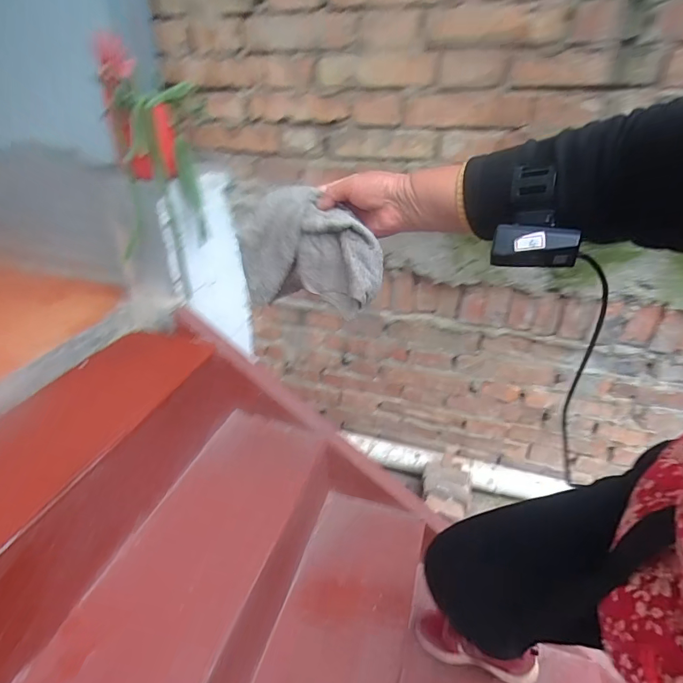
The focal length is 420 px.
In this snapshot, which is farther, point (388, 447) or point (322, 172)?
point (388, 447)

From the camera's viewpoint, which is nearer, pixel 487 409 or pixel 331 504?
pixel 331 504

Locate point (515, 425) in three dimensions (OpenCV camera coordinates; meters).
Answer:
(0.463, 0.225, 1.116)

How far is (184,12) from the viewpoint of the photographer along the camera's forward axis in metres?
0.91

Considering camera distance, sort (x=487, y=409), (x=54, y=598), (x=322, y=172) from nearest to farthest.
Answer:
(x=54, y=598) < (x=322, y=172) < (x=487, y=409)

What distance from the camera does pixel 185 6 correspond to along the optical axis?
904mm

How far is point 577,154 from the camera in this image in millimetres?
346

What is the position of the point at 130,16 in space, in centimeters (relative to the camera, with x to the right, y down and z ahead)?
(-41.8, -64.2, 83.8)

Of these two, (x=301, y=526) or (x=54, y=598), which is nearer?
(x=54, y=598)

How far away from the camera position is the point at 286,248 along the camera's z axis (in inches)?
20.09

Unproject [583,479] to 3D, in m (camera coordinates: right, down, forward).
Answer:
(0.653, 0.373, 1.131)

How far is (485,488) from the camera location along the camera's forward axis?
1153mm

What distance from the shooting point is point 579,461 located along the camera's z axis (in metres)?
1.11

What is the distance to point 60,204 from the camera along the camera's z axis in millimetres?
1039

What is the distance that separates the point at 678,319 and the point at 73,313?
4.283 feet

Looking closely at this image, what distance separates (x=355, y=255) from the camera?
1.580ft

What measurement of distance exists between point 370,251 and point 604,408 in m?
0.85

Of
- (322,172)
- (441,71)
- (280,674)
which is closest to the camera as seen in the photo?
(280,674)

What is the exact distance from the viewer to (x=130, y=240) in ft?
2.92

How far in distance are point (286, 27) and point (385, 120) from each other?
0.831 feet

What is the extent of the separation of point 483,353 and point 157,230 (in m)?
0.80

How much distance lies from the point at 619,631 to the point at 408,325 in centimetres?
79.5

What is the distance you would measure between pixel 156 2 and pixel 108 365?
78.0cm
